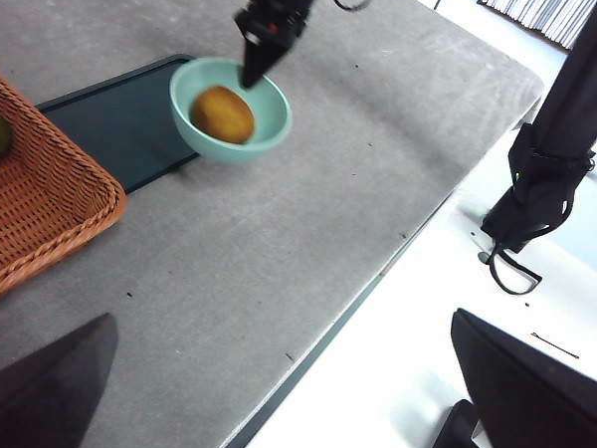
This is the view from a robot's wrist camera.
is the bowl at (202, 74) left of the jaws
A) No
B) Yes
B)
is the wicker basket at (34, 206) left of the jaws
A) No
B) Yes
B)
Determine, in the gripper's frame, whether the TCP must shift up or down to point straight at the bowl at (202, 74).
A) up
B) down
A)
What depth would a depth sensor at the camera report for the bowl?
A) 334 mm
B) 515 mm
B)
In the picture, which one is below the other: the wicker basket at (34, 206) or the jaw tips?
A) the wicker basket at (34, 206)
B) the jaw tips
B)
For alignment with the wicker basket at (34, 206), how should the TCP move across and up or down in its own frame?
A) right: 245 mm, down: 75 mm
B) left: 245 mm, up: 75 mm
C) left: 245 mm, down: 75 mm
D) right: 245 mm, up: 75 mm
C)
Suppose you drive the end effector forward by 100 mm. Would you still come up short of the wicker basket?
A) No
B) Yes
B)
